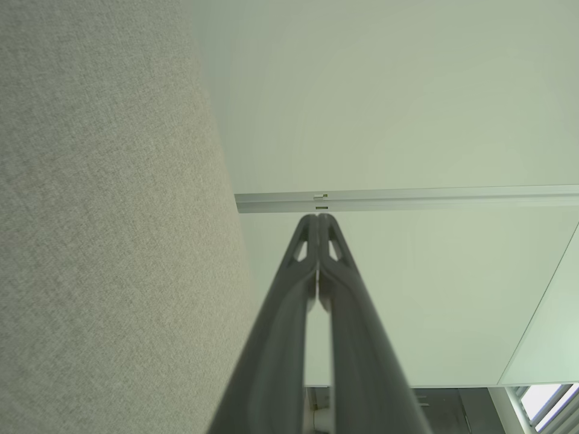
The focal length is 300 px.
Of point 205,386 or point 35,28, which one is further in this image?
point 205,386

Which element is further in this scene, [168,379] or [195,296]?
[195,296]

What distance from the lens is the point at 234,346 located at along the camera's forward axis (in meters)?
0.411

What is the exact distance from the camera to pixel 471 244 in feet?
2.513

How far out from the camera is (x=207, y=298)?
0.335m

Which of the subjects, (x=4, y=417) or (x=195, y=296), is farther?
(x=195, y=296)

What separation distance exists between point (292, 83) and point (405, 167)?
0.325 m

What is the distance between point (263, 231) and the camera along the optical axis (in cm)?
81.9

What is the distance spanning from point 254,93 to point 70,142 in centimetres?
51.9

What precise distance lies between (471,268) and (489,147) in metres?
0.357

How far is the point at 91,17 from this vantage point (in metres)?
0.179

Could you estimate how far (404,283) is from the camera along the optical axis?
2.815ft

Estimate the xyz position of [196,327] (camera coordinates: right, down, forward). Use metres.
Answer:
(-0.095, 0.113, 0.308)

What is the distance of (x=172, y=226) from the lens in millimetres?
266

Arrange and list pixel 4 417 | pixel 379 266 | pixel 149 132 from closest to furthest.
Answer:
pixel 4 417 < pixel 149 132 < pixel 379 266

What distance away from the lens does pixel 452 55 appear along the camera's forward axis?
54.6 centimetres

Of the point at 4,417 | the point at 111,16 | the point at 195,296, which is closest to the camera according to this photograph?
the point at 4,417

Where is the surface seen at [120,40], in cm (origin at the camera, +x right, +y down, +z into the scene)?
(-11.9, -12.5, 20.4)

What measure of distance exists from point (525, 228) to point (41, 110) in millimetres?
947

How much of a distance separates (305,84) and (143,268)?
519 mm

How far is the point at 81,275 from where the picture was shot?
176 mm

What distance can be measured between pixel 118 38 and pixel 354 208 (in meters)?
0.629

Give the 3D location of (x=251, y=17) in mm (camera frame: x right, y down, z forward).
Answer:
(-75, -392, 557)
